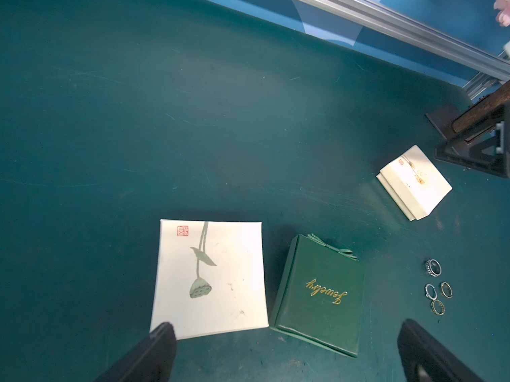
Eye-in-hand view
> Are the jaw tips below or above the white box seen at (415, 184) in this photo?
Below.
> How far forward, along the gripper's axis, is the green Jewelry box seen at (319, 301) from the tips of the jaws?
Approx. 8.0 centimetres.
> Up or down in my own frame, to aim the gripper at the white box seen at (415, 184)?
Down.
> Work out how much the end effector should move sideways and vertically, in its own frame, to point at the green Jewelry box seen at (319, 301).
Right 2.8 centimetres, down 9.0 centimetres.
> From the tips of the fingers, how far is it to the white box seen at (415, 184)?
Approx. 29.5 centimetres.
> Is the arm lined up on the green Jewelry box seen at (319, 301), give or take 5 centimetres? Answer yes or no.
No.
